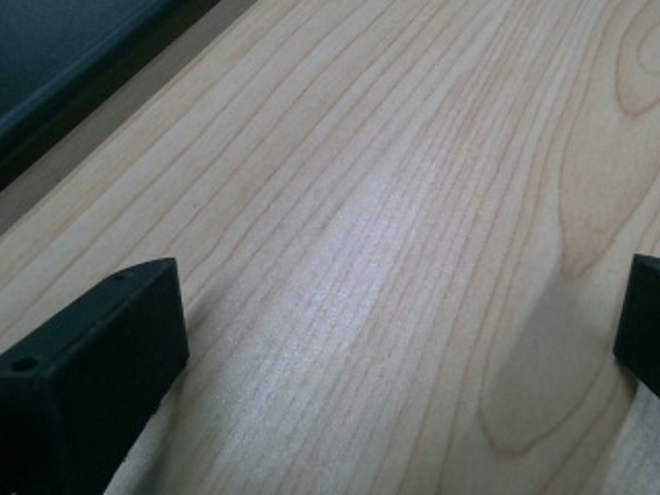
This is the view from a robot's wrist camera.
(1) Out of the spot at pixel x=180, y=300 and the spot at pixel x=498, y=44, which one is the farther away?
Solution: the spot at pixel x=498, y=44
(2) Out of the spot at pixel x=135, y=322 and the spot at pixel x=254, y=271, which one is the farther away?
Solution: the spot at pixel x=254, y=271
(3) Out of the spot at pixel x=382, y=81 and the spot at pixel x=374, y=258, which one is the farther away?
Solution: the spot at pixel x=382, y=81
(4) How far back from the lens is the spot at pixel x=248, y=194?
Solution: 12.4 centimeters
(5) What is the Euclidean distance between the spot at pixel x=248, y=194 and the spot at pixel x=135, y=322?
Solution: 6.0 centimeters
